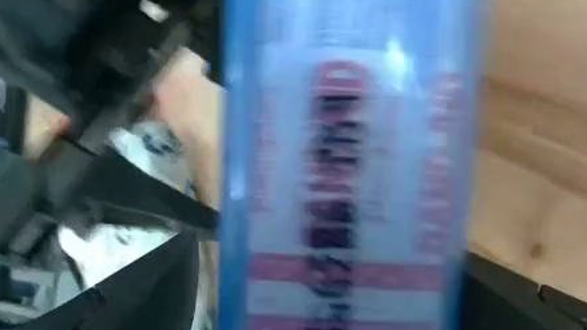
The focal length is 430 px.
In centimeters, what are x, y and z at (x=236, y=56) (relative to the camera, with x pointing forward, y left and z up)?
(7.3, 1.0, 1.8)

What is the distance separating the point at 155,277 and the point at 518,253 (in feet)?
0.42

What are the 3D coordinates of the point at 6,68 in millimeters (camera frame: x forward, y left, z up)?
(150, 102, 34)

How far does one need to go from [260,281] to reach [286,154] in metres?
0.02

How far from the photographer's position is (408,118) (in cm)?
7.5

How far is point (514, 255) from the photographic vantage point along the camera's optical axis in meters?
0.15

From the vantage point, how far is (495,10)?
0.527ft

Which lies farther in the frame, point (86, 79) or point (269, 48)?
point (86, 79)

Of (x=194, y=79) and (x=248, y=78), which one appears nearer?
(x=248, y=78)

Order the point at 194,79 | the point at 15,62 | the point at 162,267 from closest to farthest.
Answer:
the point at 162,267
the point at 15,62
the point at 194,79

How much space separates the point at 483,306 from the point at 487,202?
9.3 cm

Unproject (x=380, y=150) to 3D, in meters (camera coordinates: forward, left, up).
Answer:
(0.075, -0.015, 0.002)

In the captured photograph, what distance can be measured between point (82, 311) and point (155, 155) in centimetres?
22.3

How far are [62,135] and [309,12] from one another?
0.401 feet

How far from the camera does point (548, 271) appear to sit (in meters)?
0.15

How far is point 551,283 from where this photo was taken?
0.480 feet

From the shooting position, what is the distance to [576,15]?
0.14 m

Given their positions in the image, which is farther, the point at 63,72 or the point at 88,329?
the point at 63,72

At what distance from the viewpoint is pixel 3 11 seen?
0.14 m

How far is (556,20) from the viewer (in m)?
0.15

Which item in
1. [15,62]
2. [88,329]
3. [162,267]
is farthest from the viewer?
[15,62]

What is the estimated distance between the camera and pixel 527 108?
15.3 centimetres

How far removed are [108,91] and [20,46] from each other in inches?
1.42
